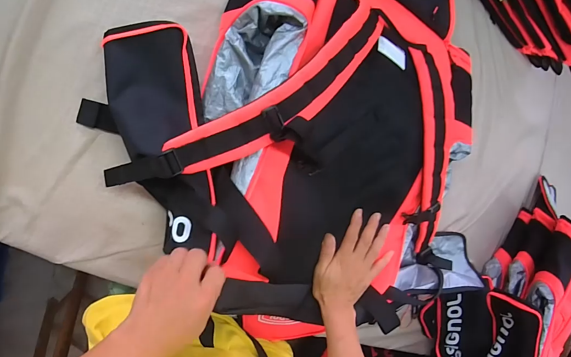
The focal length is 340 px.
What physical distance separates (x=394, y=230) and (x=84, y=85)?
56.3 cm

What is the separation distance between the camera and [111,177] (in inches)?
16.21

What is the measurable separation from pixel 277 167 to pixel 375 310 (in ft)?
1.093

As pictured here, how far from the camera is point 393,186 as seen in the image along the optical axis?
56.5 cm

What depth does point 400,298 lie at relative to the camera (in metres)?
0.575

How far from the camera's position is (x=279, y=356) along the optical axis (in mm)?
542

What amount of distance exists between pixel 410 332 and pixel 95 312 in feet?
2.363

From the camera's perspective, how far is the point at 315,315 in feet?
1.811

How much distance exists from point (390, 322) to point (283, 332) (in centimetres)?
20.8

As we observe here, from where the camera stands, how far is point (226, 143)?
1.293 feet

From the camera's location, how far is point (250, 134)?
39.9cm

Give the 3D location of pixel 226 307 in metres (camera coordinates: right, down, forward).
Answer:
(-0.076, 0.172, 0.423)

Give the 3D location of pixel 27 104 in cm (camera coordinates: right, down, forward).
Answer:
(-37.1, -12.9, 38.6)

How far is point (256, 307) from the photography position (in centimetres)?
47.0

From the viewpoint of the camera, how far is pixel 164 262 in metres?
0.339

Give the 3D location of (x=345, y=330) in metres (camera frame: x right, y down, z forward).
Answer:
(0.104, 0.233, 0.490)

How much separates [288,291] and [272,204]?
0.524 feet
